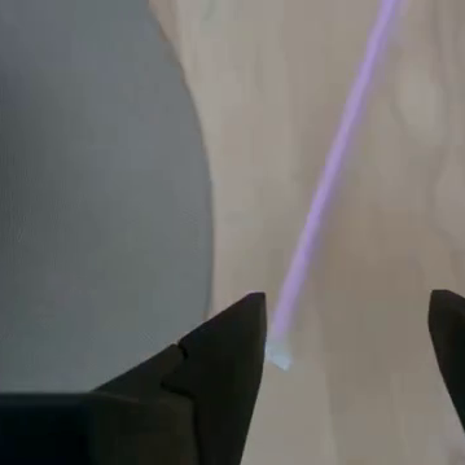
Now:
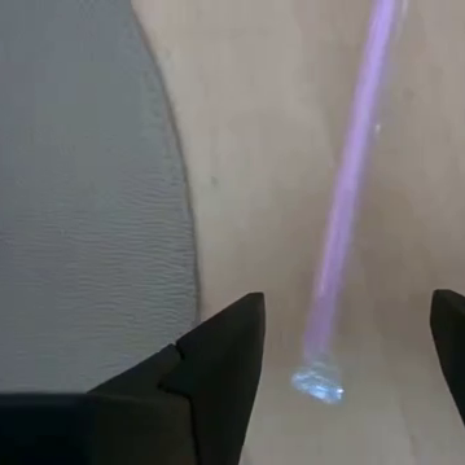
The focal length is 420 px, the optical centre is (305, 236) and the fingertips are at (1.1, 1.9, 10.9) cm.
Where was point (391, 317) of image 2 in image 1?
[333, 311]
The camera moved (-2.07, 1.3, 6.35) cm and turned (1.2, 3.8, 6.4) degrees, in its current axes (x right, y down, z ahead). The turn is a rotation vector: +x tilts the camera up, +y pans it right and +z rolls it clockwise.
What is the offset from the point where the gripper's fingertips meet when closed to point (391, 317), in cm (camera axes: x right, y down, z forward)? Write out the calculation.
In image 1: (333, 311)
Lens distortion: small
Corrected for the turn = (333, 311) rotated by (-1.2, -3.8, -6.4) degrees = (314, 318)
Parallax in x = 314 - 391 = -77 px
Pixels from centre = 314 - 305 = 9 px
Depth = (focal length * move right - pixels from centre * move ahead) / parallax = (420 * (-2.07) - 9 * 6.35) / (-77) = (-869.4 - 57.15) / (-77) = -926.55 / (-77) = 12.0 cm
Right of the camera = (x - centre x) * depth / focal length = (391 - 305) * 12.0 / 420 = 2.5 cm
Down from the camera = (y - centre y) * depth / focal length = (317 - 236) * 12.0 / 420 = 2.3 cm
From the fingertips = (right, down, depth) - fingertips = (2.5, 2.3, 12.0) - (1.1, 1.9, 10.9) = (1.4, 0.4, 1.1) cm
Is that point where the fingertips would close? maybe
